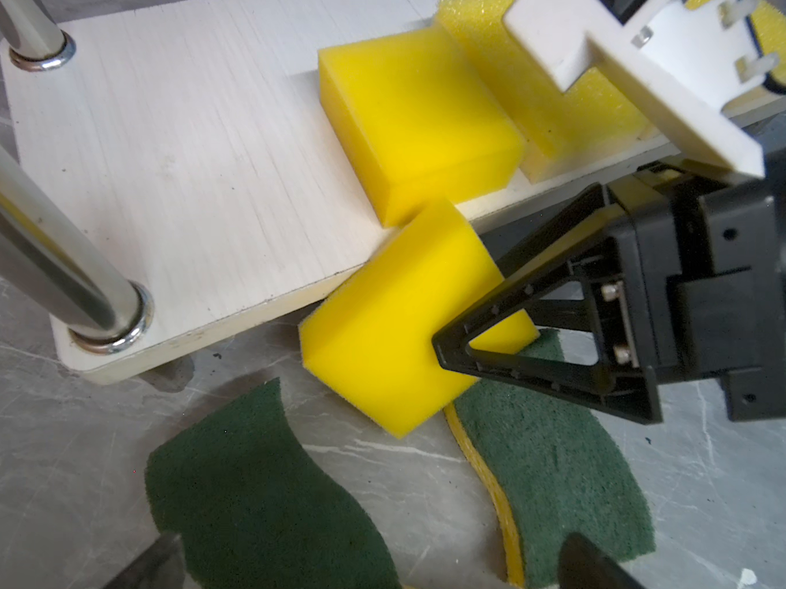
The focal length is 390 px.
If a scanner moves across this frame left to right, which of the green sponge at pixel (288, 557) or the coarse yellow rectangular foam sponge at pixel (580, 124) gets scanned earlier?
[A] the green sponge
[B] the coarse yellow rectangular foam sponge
[A] the green sponge
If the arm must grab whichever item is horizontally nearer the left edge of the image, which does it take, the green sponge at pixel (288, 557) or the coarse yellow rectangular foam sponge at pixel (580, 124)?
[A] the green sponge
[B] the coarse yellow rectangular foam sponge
[A] the green sponge
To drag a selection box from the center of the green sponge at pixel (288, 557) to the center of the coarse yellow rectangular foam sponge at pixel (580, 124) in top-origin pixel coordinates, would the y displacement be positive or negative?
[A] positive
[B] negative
[B] negative
